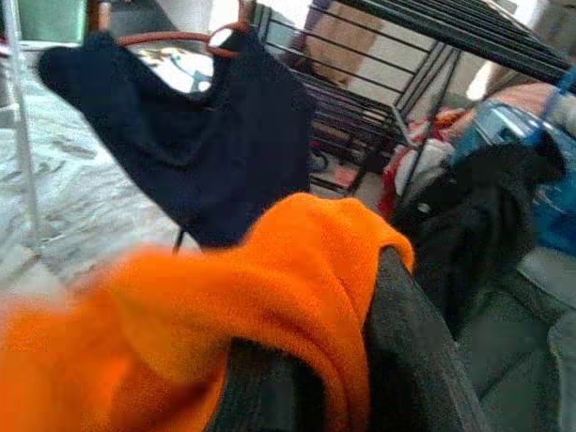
From the viewpoint, pixel (x=73, y=214) is farther than pixel (x=505, y=128) by approximately 25 cm.
Pixel (x=296, y=222) lies at roughly 7 cm from the camera.
Between pixel (x=504, y=58) and pixel (x=505, y=128), the distance is 47 cm.
The range from the camera to pixel (x=303, y=363) is 6 cm.
Measured from the camera, pixel (x=6, y=219) is 105 cm away.
Judging by eye, pixel (x=69, y=289) is 94 cm from the camera.
Relative to the camera, pixel (x=504, y=58) sits at a depth of 48 cm.
